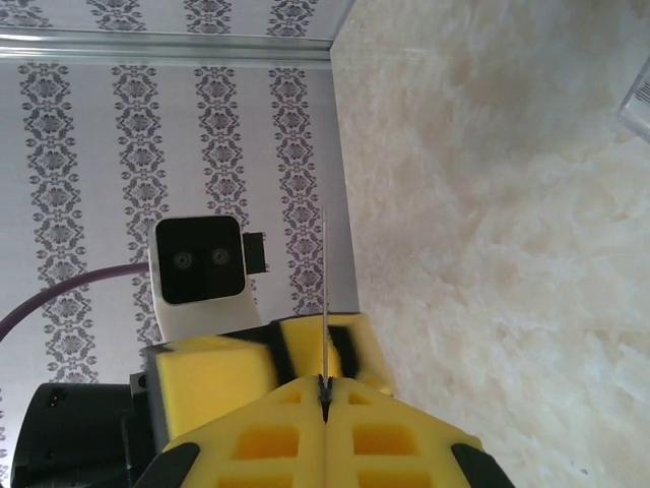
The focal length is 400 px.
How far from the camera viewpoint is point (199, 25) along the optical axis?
0.648 metres

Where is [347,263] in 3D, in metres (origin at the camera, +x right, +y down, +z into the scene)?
(0.043, 0.029, 0.758)

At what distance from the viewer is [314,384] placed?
0.085 m

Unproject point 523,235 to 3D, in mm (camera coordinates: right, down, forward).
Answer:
(153, -10, 307)

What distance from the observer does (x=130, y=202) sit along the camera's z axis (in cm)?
66.6

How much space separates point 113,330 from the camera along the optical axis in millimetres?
641

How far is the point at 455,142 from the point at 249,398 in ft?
1.098

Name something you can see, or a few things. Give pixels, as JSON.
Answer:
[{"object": "card", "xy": [325, 295]}]

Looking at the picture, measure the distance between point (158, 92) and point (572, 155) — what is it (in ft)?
2.140

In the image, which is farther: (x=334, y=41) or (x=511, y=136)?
(x=334, y=41)

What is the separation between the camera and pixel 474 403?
1.285 ft

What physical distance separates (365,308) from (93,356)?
1.457 ft

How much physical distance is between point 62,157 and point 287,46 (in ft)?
1.403

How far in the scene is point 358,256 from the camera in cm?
67.6

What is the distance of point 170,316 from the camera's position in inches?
7.46

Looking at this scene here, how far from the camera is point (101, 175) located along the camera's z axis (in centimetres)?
65.5

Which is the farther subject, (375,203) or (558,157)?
(375,203)

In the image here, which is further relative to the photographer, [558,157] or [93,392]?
[558,157]
